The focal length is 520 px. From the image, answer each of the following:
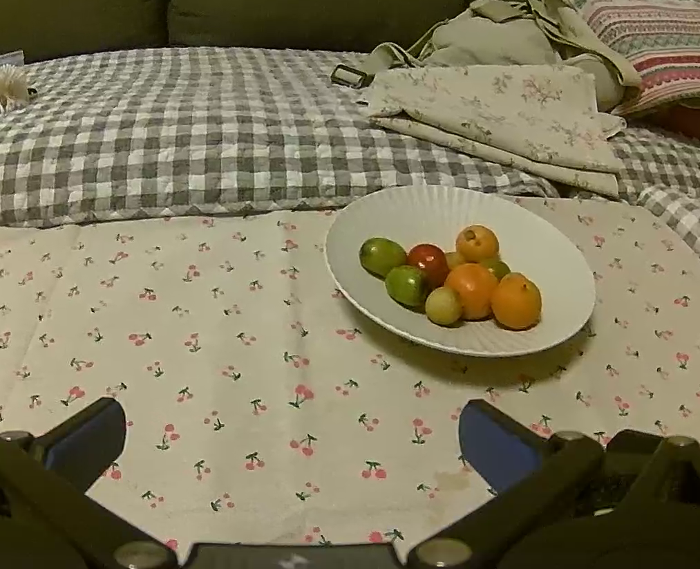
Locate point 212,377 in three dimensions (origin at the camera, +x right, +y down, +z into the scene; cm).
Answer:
(-8.9, 6.1, 32.5)

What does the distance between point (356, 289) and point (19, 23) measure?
0.912 m

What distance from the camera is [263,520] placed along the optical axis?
0.249 meters

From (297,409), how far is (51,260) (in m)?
0.276

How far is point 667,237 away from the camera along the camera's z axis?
46.2cm

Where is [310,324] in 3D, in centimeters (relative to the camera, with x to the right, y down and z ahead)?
(-2.8, 2.9, 37.2)

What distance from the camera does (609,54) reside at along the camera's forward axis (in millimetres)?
610

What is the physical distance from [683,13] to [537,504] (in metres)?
0.893

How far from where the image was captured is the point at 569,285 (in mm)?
382

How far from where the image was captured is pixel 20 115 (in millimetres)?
520

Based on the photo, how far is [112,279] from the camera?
396mm

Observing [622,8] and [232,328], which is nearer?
[232,328]

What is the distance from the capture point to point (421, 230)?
0.448 metres

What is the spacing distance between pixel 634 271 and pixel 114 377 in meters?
0.453

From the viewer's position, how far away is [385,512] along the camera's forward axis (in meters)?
0.260

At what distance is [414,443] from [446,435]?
0.070 feet

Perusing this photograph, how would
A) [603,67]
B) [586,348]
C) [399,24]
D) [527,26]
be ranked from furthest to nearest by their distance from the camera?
[399,24] > [527,26] > [603,67] > [586,348]

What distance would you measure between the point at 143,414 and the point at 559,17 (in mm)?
843

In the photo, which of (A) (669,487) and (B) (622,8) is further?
(B) (622,8)

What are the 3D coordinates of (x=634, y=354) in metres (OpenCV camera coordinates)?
(0.231, 0.055, 0.367)

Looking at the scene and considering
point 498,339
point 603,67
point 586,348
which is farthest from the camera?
point 603,67

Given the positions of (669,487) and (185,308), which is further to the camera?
(185,308)

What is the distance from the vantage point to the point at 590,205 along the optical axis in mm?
508
